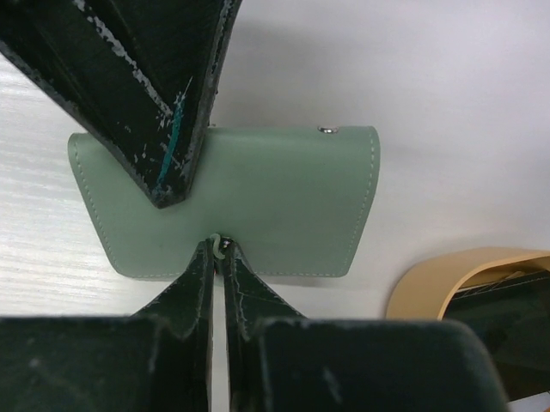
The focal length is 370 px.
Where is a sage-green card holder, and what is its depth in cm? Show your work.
Pixel: (283, 192)
Edge pixels: (86, 203), (371, 201)
Apparent span = sqrt((371 - 86)**2 + (203 - 201)**2) = 285 px
Real span ~ 10.2 cm
Depth = focal length * real span / apparent span = 370 * 10.2 / 285 = 13.2 cm
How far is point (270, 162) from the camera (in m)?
0.12
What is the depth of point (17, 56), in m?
0.09
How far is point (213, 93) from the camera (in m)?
0.10
